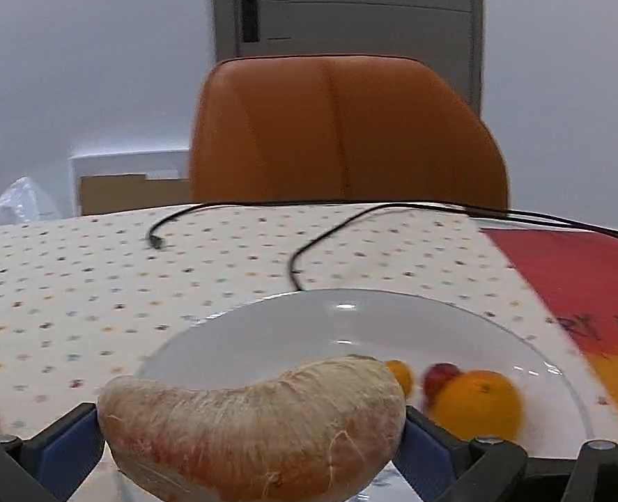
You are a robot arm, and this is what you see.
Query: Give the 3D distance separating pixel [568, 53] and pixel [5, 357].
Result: 132.5 centimetres
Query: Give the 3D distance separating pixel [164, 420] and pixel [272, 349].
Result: 17.1 centimetres
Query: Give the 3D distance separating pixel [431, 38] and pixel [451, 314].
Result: 156.8 centimetres
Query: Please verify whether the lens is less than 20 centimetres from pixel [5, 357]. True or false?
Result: False
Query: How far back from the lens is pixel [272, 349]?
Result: 28.2 centimetres
